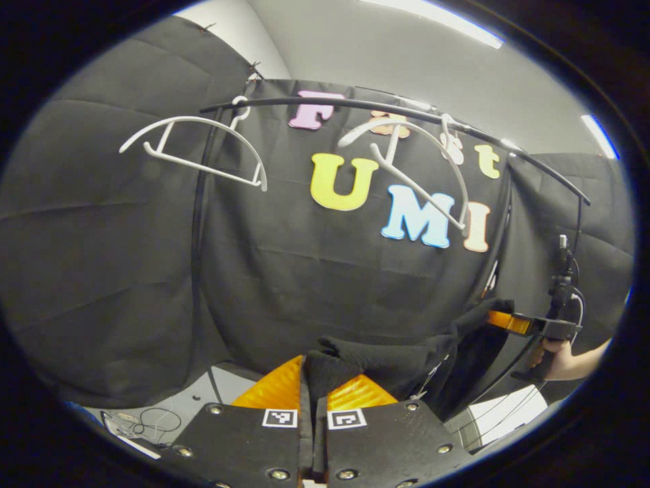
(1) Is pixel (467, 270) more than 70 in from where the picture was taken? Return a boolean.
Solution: false
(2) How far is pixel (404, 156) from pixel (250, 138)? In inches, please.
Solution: 30.7 in
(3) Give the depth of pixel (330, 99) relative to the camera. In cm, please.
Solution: 27.1 cm
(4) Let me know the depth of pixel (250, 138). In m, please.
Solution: 0.947 m
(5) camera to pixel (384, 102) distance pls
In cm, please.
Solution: 94.7 cm
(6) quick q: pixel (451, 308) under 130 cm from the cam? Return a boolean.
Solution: true
